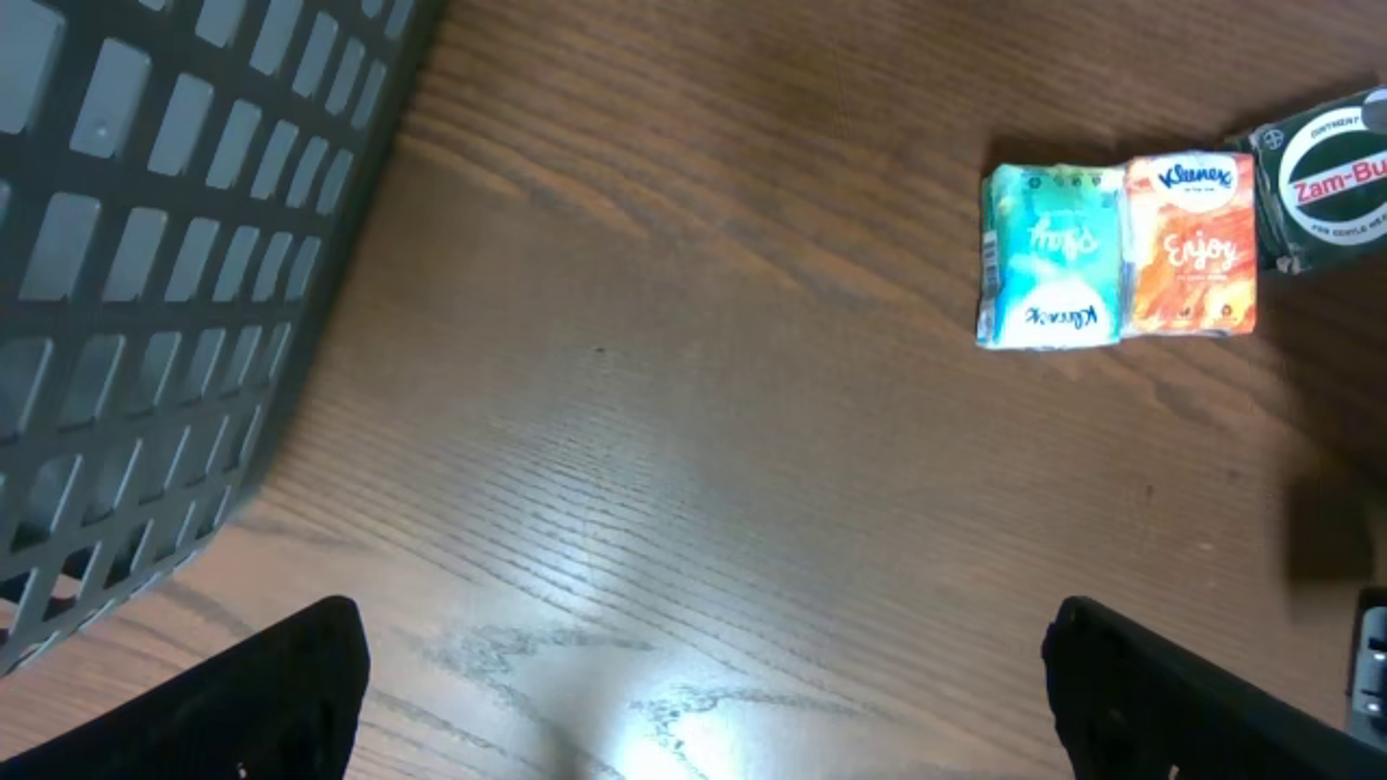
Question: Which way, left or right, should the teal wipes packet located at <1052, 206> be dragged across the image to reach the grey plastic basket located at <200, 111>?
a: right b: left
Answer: b

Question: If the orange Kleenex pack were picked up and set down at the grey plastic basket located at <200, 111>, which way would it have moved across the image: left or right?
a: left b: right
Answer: a

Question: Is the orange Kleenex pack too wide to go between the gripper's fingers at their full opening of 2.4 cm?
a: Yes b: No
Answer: a

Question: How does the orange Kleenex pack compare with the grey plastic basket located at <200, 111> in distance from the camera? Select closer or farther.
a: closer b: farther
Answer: b

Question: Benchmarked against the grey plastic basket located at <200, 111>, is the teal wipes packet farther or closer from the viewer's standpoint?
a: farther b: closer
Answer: a

